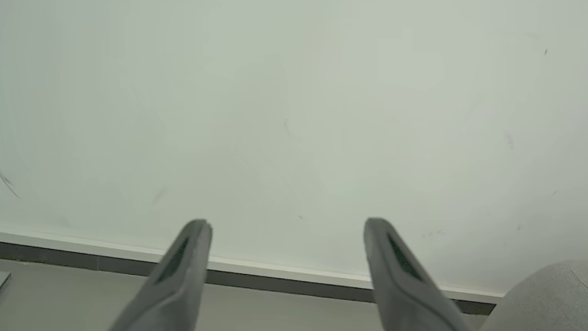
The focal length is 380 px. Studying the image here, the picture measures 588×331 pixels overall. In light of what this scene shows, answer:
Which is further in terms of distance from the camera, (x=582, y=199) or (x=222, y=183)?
(x=582, y=199)

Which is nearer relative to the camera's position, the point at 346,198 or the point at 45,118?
the point at 45,118

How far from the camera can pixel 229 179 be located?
694mm

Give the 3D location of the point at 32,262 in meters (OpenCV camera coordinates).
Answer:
(-0.512, 0.189, 0.700)

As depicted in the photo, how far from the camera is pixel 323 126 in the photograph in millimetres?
675

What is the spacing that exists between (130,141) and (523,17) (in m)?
0.68

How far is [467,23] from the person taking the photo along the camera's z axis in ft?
2.08

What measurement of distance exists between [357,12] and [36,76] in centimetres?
50.6

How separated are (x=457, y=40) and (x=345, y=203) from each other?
0.34 m

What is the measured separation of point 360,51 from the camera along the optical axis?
63.2 centimetres

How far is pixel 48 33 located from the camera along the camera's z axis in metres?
0.56

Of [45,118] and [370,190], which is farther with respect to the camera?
[370,190]

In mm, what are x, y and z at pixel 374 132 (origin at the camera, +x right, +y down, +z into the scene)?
(142, -58, 693)

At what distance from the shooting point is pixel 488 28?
0.64 m

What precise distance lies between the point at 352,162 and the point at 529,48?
0.35 metres

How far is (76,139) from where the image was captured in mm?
626

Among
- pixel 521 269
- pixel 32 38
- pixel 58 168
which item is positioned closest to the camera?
pixel 32 38

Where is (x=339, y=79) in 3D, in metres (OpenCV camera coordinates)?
(0.074, -0.141, 0.646)

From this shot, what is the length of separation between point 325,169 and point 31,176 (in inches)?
20.55

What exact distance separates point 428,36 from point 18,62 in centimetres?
64.0

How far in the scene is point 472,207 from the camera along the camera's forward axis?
0.79 m

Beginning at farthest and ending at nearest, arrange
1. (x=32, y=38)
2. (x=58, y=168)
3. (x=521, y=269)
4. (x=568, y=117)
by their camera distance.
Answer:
(x=521, y=269) → (x=568, y=117) → (x=58, y=168) → (x=32, y=38)

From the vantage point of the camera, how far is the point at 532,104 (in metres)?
0.71
